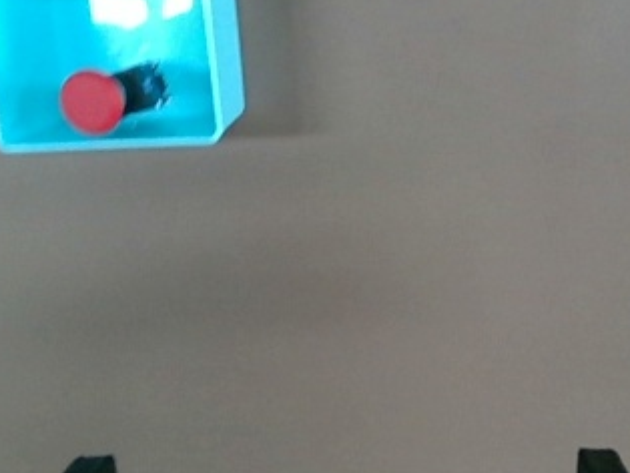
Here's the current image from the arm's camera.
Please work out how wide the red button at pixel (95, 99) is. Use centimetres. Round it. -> 4 cm
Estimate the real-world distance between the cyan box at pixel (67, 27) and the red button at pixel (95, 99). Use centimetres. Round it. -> 11 cm
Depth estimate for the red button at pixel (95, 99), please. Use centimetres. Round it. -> 45 cm
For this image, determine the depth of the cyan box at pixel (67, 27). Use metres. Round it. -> 0.53 m
